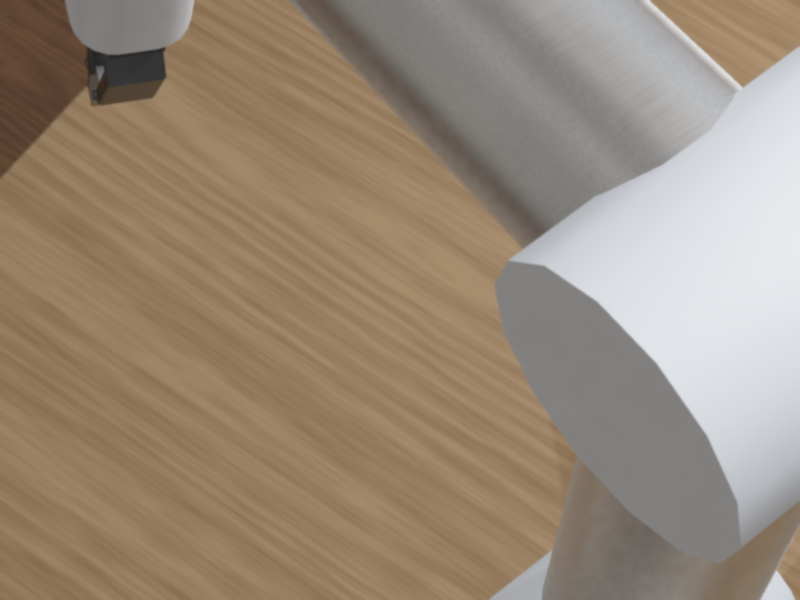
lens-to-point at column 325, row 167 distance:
4.2 feet
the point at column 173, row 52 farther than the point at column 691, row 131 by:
2.2 feet
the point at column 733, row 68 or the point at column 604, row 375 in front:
the point at column 604, row 375
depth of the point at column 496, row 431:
4.0 feet
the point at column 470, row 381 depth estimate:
4.0 feet
